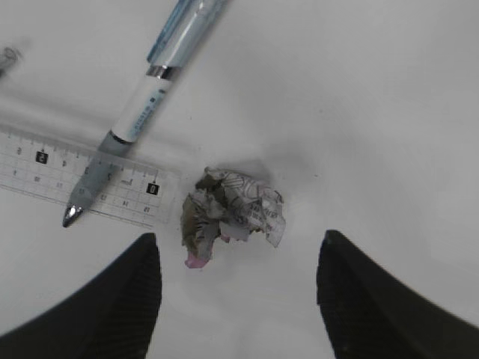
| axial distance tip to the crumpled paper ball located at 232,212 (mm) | 46 |
